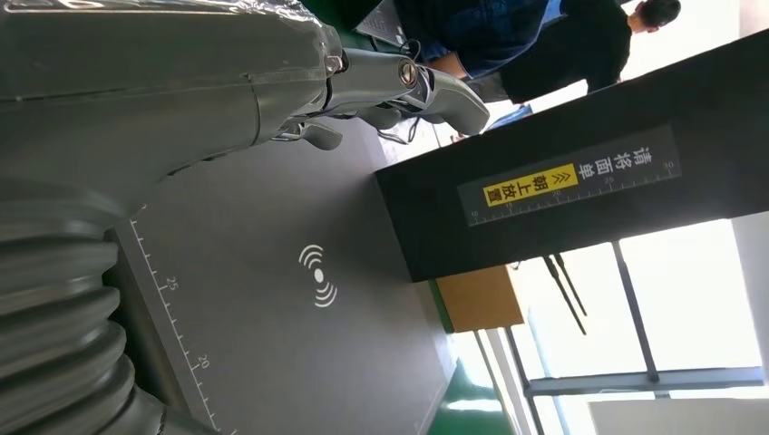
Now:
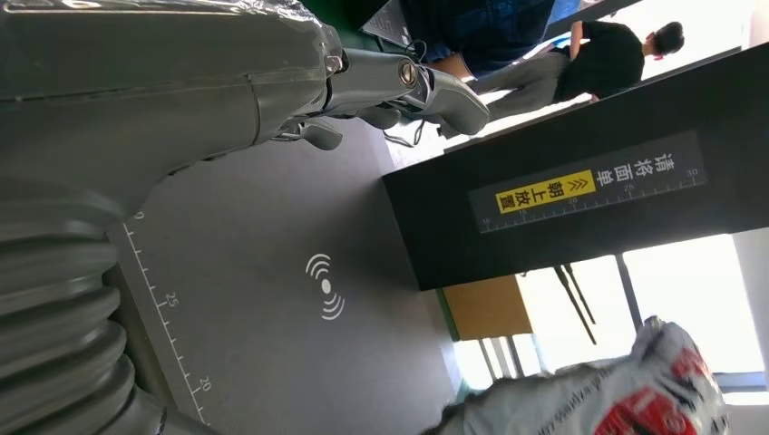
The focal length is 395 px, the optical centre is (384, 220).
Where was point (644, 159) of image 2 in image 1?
[623, 152]
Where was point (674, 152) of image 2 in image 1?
[651, 146]
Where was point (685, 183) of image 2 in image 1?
[661, 175]
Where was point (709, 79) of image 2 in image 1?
[682, 75]
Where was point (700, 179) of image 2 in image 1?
[676, 172]
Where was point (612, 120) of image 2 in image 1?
[592, 115]
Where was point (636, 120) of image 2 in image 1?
[615, 115]
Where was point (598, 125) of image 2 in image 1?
[580, 120]
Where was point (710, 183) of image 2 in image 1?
[685, 175]
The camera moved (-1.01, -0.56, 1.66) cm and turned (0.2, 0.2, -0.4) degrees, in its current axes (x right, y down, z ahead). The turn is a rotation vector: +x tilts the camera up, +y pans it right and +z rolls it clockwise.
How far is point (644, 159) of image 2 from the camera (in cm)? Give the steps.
In image 1: (623, 152)
Lens distortion: small
Without the rotation = (623, 152) rotated by (-0.2, -0.2, 0.4) degrees = (621, 155)
Shift in x = 621 − 644 = -23 px
Pixels from centre = 621 − 384 = 237 px
Depth = (focal length × move right − pixels from centre × move ahead) ÷ shift = (395 × (-1.01) − 237 × 1.66) ÷ (-23) = (-398.95 − 393.42) ÷ (-23) = -792.37 ÷ (-23) = 34.5 cm
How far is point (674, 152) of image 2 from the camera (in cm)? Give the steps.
In image 1: (651, 146)
Lens distortion: small
Without the rotation = (651, 146) rotated by (-0.2, -0.2, 0.4) degrees = (649, 149)
Shift in x = 649 − 674 = -25 px
Pixels from centre = 649 − 384 = 265 px
Depth = (focal length × move right − pixels from centre × move ahead) ÷ shift = (395 × (-1.01) − 265 × 1.66) ÷ (-25) = (-398.95 − 439.9) ÷ (-25) = -838.85 ÷ (-25) = 33.6 cm
